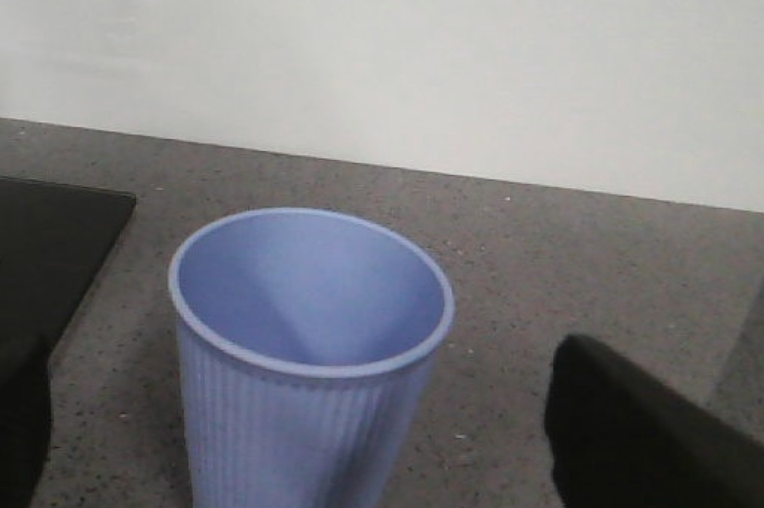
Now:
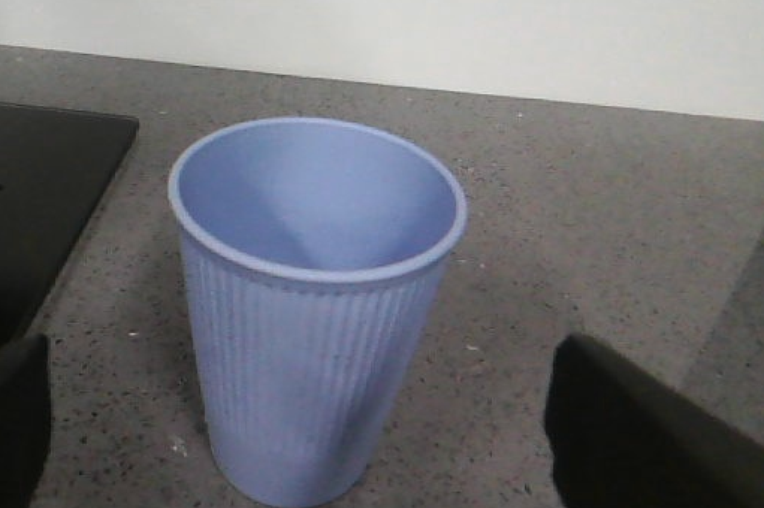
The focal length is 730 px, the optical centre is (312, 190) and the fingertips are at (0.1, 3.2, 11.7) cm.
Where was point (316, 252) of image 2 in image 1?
[308, 344]
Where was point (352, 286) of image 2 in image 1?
[343, 381]
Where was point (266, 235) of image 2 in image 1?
[260, 326]
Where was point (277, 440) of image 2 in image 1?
out of view
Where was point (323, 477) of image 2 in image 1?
out of view
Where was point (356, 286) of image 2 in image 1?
[347, 381]
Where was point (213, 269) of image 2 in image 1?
[208, 360]
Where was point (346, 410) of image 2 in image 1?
[334, 503]
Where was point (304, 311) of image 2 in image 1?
[296, 404]
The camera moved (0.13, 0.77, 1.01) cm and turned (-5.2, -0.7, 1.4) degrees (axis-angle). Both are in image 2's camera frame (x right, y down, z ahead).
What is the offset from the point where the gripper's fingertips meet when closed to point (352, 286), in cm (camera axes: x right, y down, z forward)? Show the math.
Match in image 1: (343, 381)
Lens distortion: small
Corrected for the turn = (343, 381) rotated by (5.2, 0.7, -1.4) degrees = (355, 311)
Parallax in y = 311 - 286 = 25 px
Pixels from centre = 311 - 190 = 121 px
Depth = (focal length * move down - pixels from centre * move ahead) / parallax = (730 * 0.77 - 121 * 1.01) / 25 = (562.1 - 122.21) / 25 = 439.89 / 25 = 17.6 cm
Right of the camera = (x - centre x) * depth / focal length = (352 - 312) * 17.6 / 730 = 1.0 cm
Down from the camera = (y - centre y) * depth / focal length = (286 - 190) * 17.6 / 730 = 2.3 cm
Offset = (right, down, depth) - fingertips = (1.0, 2.3, 17.6) - (0.1, 3.2, 11.7) = (0.9, -0.9, 5.9) cm
Is that point where the fingertips would close? no
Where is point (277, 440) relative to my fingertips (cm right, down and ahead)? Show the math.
Match in image 1: out of view, so can't triangulate
Estimated depth ≈ 21.4 cm
Right of the camera = (x - centre x) * depth / focal length = (277 - 312) * 21.4 / 730 = -1.0 cm
Down from the camera = (y - centre y) * depth / focal length = (440 - 190) * 21.4 / 730 = 7.3 cm
Offset = (right, down, depth) - fingertips = (-1.0, 7.3, 21.4) - (0.1, 3.2, 11.7) = (-1.1, 4.1, 9.7) cm
Is that point where the fingertips would close? no
